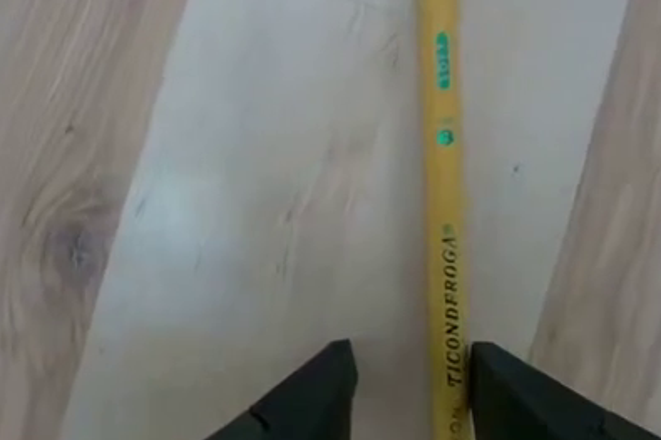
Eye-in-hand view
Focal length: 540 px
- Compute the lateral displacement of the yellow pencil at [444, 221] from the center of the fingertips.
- To be in line with the yellow pencil at [444, 221], the fingertips should slide 0.004 m to the right.
